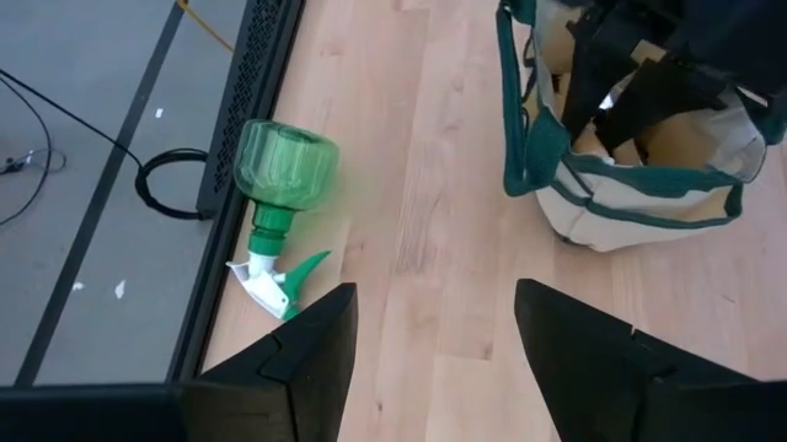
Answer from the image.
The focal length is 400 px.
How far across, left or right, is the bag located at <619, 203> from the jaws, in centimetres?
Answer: right 11.7 centimetres
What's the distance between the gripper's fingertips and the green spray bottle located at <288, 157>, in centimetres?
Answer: 26.2 centimetres
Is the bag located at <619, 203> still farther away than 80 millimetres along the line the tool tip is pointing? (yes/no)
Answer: yes
